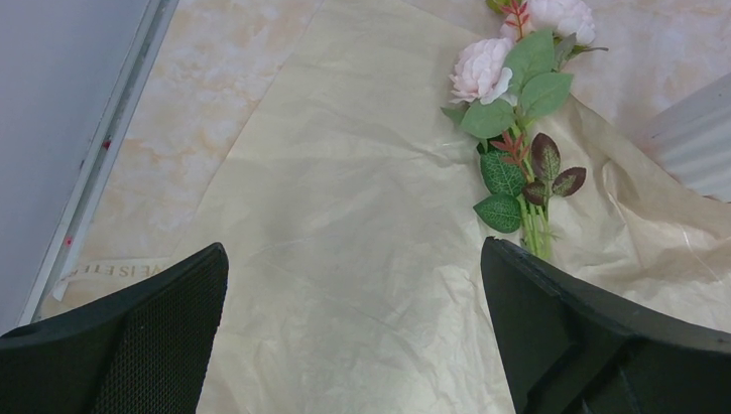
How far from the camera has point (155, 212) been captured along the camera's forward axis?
362mm

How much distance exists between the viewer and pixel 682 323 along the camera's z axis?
0.262ft

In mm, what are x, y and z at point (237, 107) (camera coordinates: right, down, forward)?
(-113, -88, 380)

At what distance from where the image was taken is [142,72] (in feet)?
1.312

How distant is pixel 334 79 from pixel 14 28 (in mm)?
243

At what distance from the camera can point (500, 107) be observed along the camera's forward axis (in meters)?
0.339

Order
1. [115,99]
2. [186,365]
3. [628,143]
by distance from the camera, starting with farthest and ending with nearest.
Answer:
[115,99]
[628,143]
[186,365]

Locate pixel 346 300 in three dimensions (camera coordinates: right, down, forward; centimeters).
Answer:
(-1.5, 7.4, 34.7)

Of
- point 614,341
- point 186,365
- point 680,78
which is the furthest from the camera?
point 680,78

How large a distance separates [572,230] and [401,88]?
0.188 m

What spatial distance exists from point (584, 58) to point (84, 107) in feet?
1.529

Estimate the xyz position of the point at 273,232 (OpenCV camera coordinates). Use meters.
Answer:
(-0.075, 0.020, 0.357)

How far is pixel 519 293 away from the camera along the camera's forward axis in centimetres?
11.6

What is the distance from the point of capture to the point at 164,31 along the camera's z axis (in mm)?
402

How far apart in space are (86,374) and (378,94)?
34.2 cm

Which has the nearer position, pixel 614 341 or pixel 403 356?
pixel 614 341

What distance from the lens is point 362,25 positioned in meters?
0.395

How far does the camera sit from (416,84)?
1.262ft

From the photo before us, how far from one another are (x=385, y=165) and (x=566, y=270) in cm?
16.9

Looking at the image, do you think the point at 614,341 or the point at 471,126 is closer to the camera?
the point at 614,341

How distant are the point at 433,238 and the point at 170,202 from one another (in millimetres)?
220

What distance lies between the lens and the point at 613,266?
1.156ft
